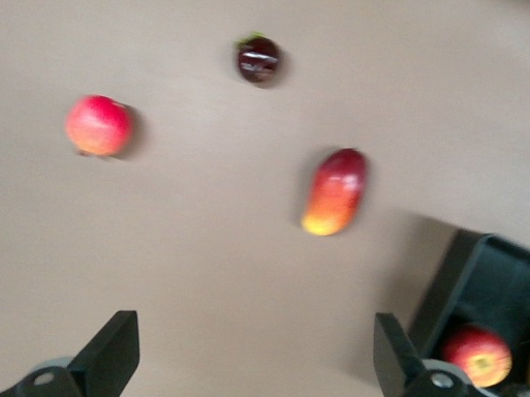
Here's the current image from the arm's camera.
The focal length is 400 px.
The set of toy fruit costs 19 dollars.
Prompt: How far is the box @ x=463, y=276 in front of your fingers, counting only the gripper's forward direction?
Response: 28.0 cm

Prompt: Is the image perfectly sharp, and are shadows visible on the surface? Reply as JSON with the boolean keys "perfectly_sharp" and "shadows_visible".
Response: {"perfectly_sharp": false, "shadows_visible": true}

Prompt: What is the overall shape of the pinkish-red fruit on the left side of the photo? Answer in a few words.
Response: Roughly round

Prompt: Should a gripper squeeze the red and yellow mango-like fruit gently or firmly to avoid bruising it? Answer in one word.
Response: Gently

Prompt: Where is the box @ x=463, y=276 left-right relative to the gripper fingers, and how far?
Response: right 21.5 cm

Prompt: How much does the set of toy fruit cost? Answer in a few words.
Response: 19 dollars

